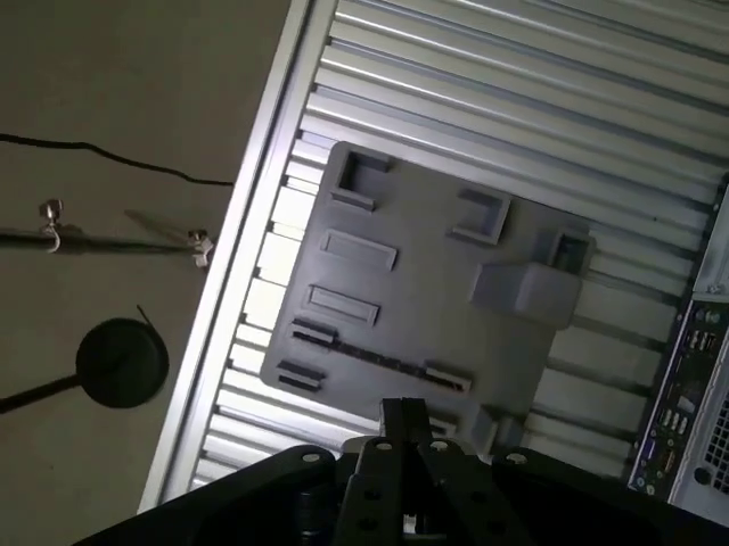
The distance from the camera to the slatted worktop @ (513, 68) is 0.362m.
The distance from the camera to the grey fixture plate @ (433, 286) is 0.359m.
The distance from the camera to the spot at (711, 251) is 0.354m.
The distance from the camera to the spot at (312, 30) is 0.367m.
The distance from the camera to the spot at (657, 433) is 0.342m.
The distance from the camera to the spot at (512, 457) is 0.112m.
